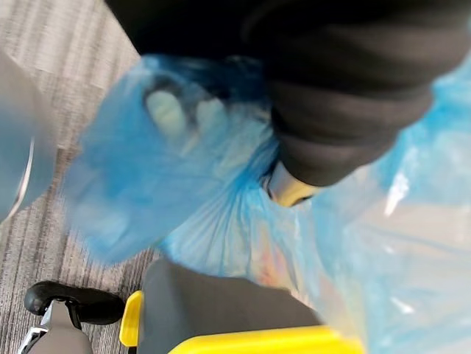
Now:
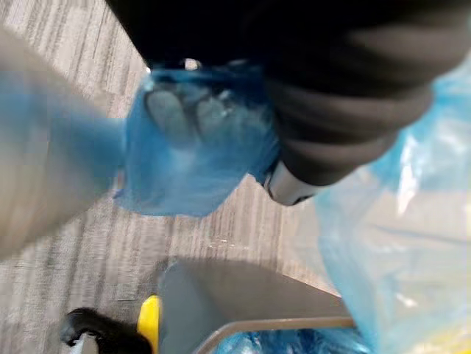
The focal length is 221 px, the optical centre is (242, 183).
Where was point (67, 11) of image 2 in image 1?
out of view
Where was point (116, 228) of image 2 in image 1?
hidden
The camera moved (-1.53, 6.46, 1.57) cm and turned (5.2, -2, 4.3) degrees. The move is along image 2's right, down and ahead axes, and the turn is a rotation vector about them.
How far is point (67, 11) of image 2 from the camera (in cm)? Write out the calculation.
Same point in image 1: out of view, so can't triangulate
Estimated depth ~ 49.1 cm
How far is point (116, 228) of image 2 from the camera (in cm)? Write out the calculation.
Same point in image 1: hidden, so can't triangulate
Estimated depth ~ 49.4 cm
